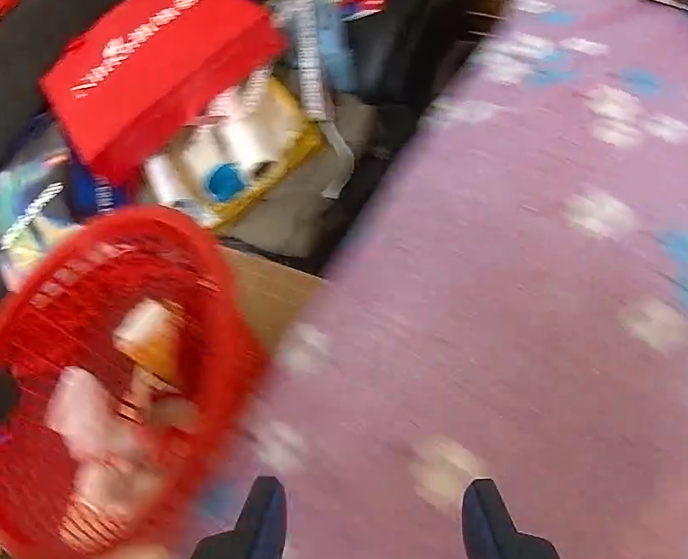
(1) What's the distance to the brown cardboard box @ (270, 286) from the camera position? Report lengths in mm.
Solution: The camera is 449 mm from the brown cardboard box @ (270, 286).
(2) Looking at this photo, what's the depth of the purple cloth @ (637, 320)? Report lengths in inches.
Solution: I'd estimate 7.5 in.
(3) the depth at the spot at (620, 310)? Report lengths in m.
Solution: Depth: 0.195 m.
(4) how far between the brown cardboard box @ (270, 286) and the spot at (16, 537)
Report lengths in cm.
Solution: Approximately 29.1 cm.
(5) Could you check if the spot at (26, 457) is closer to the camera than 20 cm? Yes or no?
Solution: No
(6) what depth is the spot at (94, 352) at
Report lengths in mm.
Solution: Approximately 345 mm.
